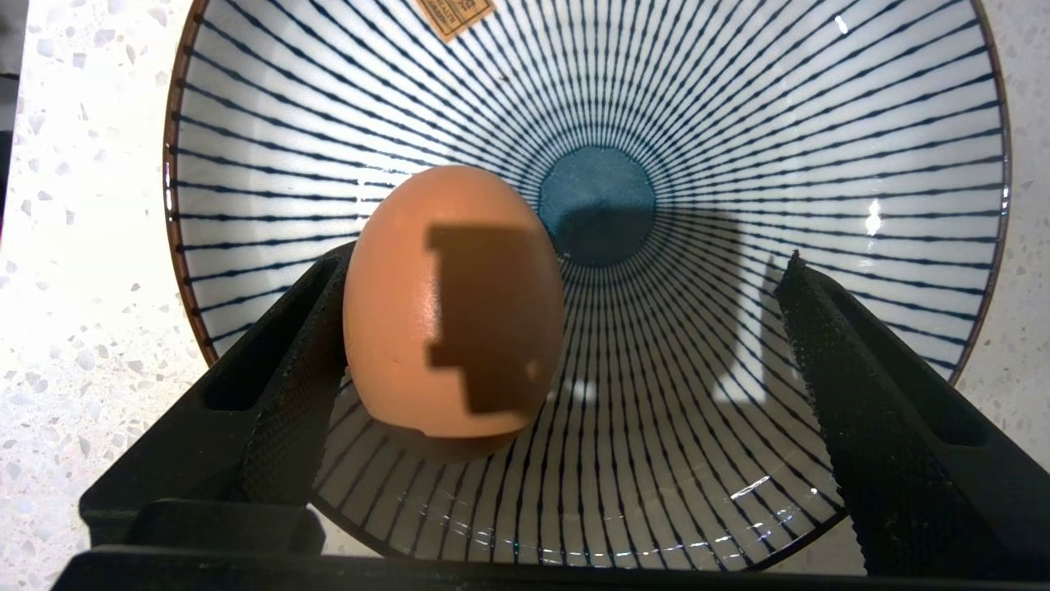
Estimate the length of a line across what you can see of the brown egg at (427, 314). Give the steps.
True size ≈ 4.0 cm
Endpoints: (343, 314), (563, 314)
Size in pixels = 563 − 343 = 220 px
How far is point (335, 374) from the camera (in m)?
0.103
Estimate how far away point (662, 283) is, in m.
0.137
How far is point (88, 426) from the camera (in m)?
0.131
